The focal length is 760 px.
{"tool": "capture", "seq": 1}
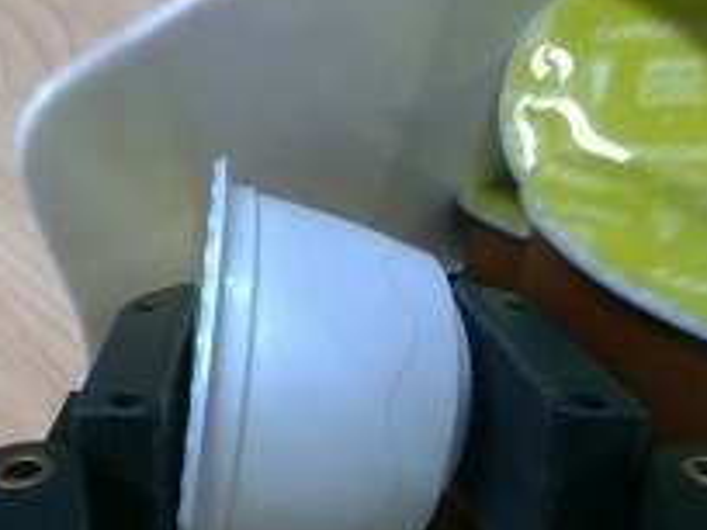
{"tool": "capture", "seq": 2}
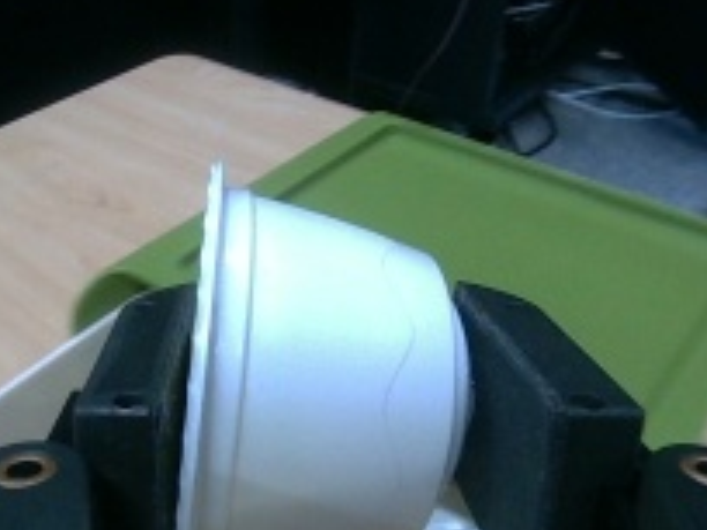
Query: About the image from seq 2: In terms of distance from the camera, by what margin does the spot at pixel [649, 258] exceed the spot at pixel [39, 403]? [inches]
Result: The gap is 1.3 inches.
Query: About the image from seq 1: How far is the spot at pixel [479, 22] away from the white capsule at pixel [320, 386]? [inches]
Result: Estimated: 3.4 inches.
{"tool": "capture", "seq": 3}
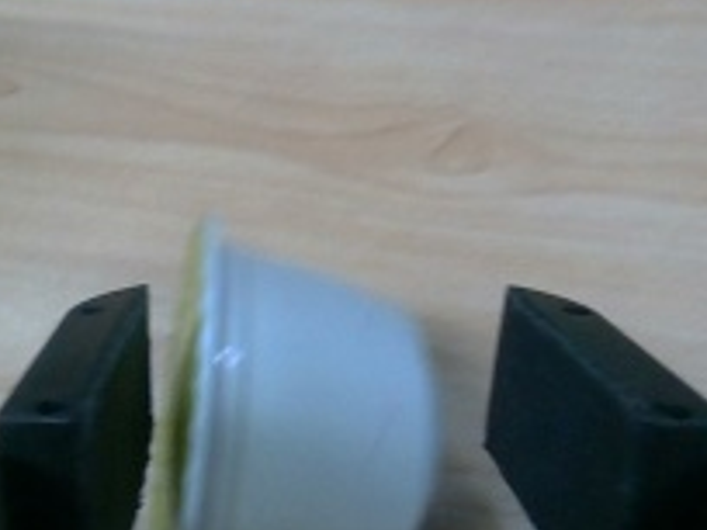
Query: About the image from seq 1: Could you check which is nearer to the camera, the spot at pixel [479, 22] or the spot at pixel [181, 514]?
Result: The spot at pixel [181, 514], by the look of it.
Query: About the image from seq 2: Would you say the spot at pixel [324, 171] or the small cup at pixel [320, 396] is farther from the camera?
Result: the spot at pixel [324, 171]
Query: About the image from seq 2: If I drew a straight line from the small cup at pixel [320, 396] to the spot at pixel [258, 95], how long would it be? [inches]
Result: The distance is about 21.2 inches.
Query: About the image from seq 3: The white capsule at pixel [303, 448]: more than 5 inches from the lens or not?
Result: nope
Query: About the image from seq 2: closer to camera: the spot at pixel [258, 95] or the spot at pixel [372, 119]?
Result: Should be the spot at pixel [372, 119].
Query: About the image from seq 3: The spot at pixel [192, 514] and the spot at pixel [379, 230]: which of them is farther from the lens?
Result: The spot at pixel [379, 230] sits farther back.
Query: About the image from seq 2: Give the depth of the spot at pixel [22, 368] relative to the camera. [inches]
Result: It's about 13.4 inches away.
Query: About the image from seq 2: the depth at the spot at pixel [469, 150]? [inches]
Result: Approximately 10.3 inches.
